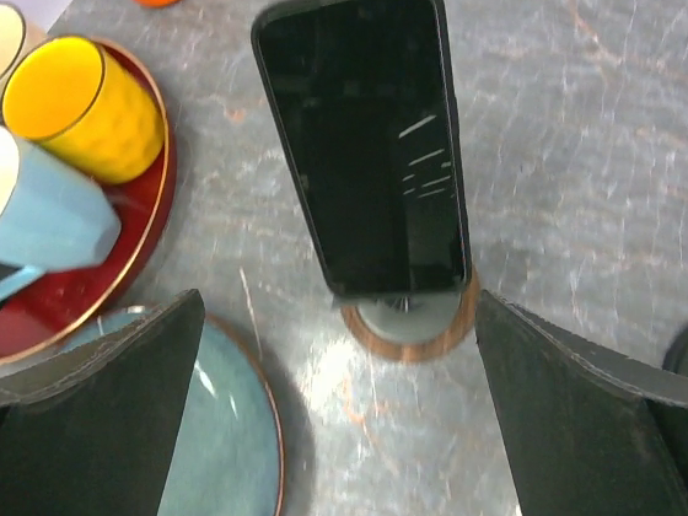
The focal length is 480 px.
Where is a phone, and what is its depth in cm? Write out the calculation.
Pixel: (365, 136)
Endpoints: (284, 149), (458, 129)
Span in the image = √((458 − 284)² + (149 − 129)²) = 175 px
Real span ≈ 7.5 cm
Distance = focal length × real span / span in the image = 480 × 7.5 / 175 = 20.6 cm
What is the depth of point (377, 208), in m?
0.22
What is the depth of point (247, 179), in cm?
38.3
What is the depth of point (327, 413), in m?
0.32
